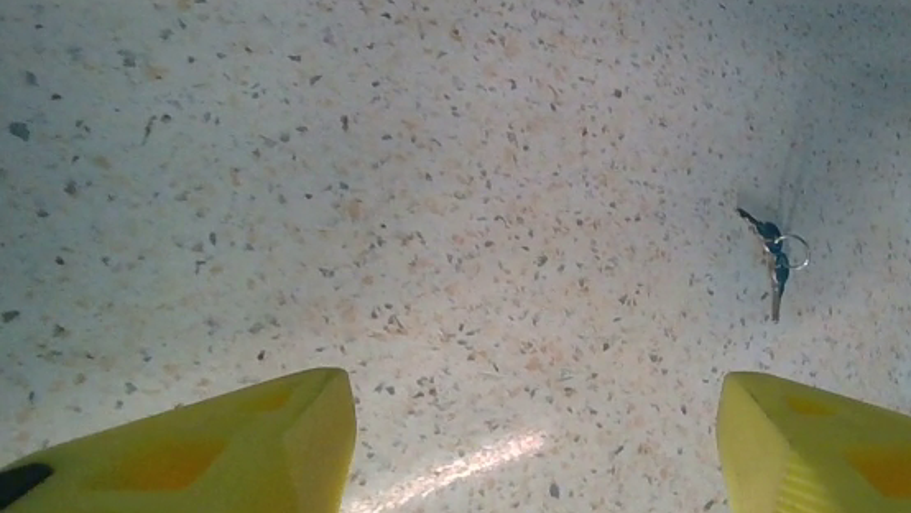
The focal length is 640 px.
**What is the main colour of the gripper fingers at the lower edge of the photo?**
The gripper fingers are mainly yellow.

**I'm aiming for the tiny dark metallic key seen at (773, 257): left or right from here? Tell me briefly.**
Hmm, right.

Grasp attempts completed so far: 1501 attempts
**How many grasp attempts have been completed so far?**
1501 attempts

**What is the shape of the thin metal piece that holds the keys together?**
The metal piece is a round ring.

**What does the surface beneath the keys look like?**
The surface is pale and speckled with small grey and tan flecks, resembling terrazzo.

